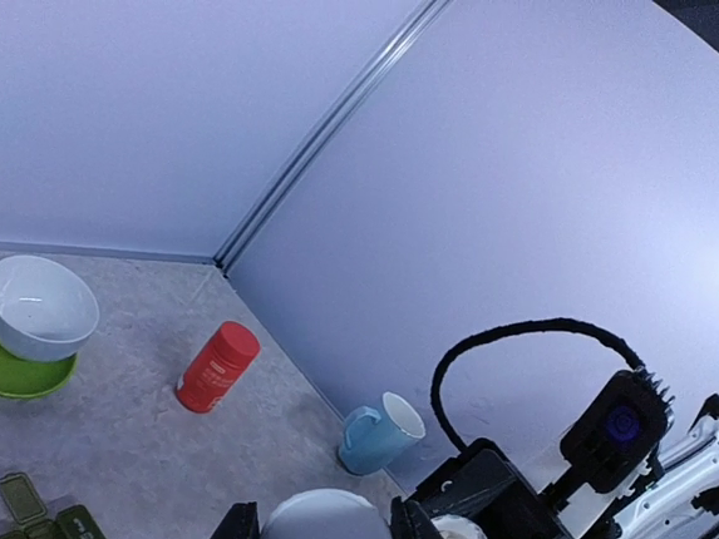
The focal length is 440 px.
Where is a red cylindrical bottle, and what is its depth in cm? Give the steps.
Position in the image: (230, 351)
Edges: (198, 353), (234, 381)
Size in pixels = sqrt((234 - 198)^2 + (381 - 353)^2) = 46 px
Real size: about 5.0 cm
Distance = focal length * real size / size in pixels = 440 * 5.0 / 46 = 47.8 cm
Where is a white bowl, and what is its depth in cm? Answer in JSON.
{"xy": [43, 313], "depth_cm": 39.3}
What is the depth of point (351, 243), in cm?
77.9
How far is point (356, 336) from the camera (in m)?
0.78
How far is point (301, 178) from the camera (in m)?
0.82
